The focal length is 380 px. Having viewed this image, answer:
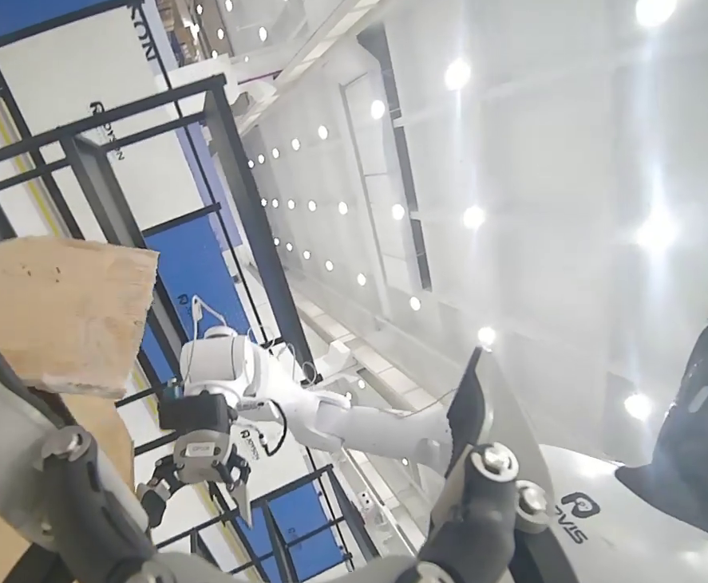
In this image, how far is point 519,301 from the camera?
5.815m

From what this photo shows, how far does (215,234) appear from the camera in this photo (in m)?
2.977

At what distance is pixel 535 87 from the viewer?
5.012 m

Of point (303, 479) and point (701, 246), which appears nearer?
point (303, 479)

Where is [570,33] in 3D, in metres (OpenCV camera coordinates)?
(2.324, -2.776, 4.647)

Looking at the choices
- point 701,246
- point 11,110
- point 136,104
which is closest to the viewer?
point 136,104

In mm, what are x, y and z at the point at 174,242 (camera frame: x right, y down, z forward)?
(-1392, -400, 2850)

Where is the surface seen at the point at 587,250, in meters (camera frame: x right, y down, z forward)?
(2.790, -0.484, 5.096)

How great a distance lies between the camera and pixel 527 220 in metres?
5.473

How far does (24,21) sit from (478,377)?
335.6cm

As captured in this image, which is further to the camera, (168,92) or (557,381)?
(557,381)

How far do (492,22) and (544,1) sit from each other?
594 millimetres

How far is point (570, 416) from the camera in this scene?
18.413 ft

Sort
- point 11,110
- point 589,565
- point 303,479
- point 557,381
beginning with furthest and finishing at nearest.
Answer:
point 557,381 > point 11,110 > point 303,479 > point 589,565

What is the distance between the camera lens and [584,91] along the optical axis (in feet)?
15.510

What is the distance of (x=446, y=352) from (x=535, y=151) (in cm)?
321.4

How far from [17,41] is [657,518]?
3467mm

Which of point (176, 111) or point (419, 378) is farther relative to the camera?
point (419, 378)

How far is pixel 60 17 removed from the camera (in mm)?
2192

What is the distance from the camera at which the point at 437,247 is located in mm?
6432

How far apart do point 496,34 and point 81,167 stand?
5654mm

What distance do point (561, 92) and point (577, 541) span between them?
5.513 metres

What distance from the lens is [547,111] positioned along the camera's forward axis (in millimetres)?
4993
